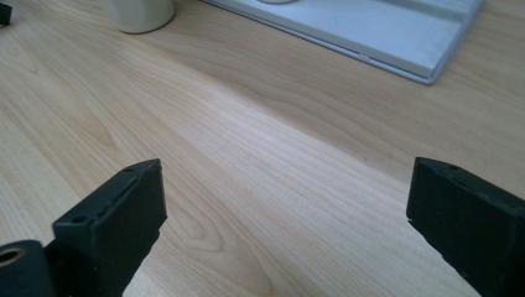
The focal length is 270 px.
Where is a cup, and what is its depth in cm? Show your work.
Position in the image: (139, 15)
Edges: (109, 16), (172, 16)
Apparent span = 172 - 109 = 63 px
Physical span ~ 6.3 cm
Depth = focal length * physical span / apparent span = 270 * 6.3 / 63 = 27.0 cm
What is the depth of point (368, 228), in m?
0.156
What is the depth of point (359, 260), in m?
0.147
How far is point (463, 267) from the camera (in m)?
0.066
